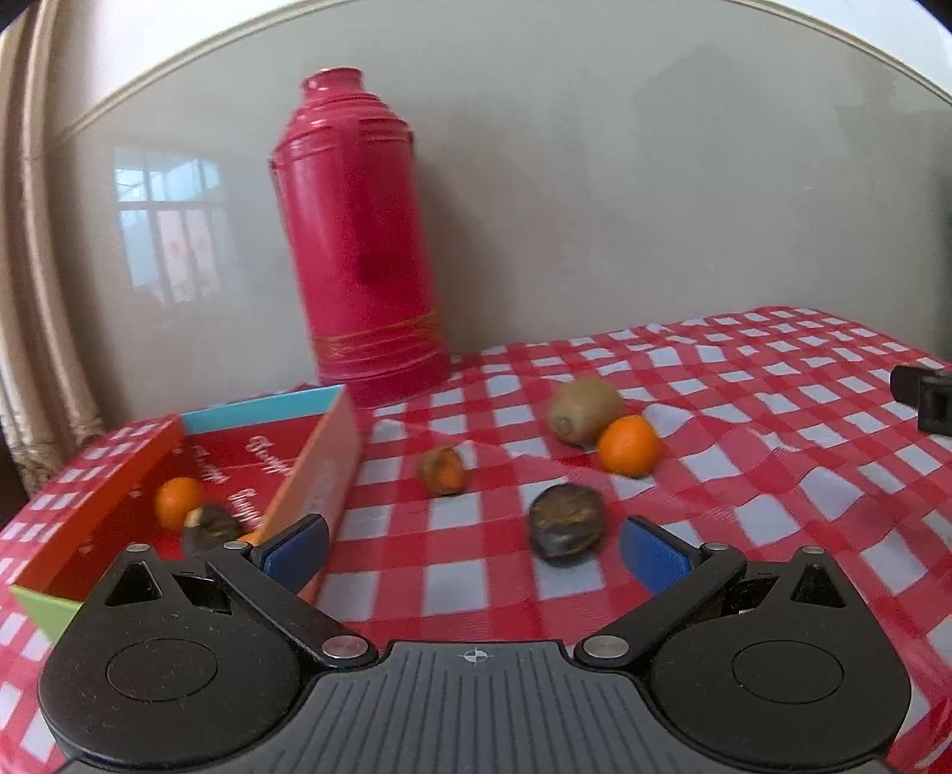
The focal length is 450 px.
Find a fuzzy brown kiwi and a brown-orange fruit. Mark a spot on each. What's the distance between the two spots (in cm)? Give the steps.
Fuzzy brown kiwi: at (583, 409), depth ≈ 28.9 cm
Brown-orange fruit: at (444, 471), depth ≈ 26.9 cm
Gap across the image ≈ 9.8 cm
Depth gap = 28.9 - 26.9 = 2.0 cm
Distance = sqrt(gap across the image^2 + depth gap^2) = sqrt(9.8^2 + 2.0^2) = 10.0 cm
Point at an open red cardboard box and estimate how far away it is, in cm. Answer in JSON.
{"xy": [286, 440], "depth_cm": 34.6}
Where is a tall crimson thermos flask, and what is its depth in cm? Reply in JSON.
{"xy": [357, 238], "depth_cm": 36.5}
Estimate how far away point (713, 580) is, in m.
0.076
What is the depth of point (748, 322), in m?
0.518
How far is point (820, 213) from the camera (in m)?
0.515
